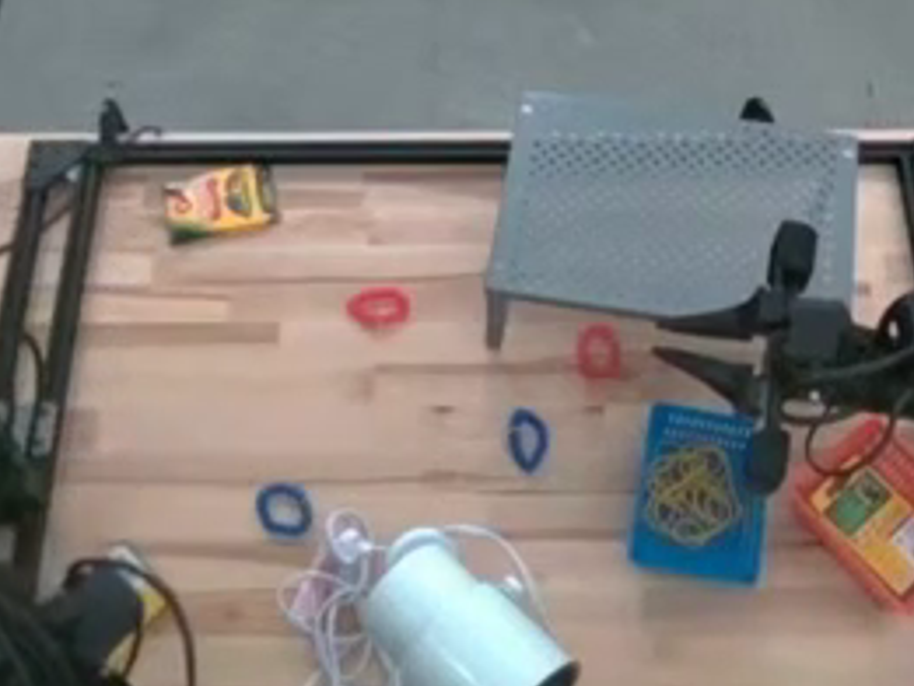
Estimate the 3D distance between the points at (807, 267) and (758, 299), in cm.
4.2
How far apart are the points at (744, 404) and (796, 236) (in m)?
0.124
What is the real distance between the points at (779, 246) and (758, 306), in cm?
4.5
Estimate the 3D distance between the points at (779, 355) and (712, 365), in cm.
4.6
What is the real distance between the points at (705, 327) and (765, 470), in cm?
11.1
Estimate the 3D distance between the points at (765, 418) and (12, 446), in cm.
61.2
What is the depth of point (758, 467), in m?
0.736
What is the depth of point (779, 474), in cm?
73.7
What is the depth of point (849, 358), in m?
0.745
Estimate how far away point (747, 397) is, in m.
0.751
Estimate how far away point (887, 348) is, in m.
0.753
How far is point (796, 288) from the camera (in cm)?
79.2
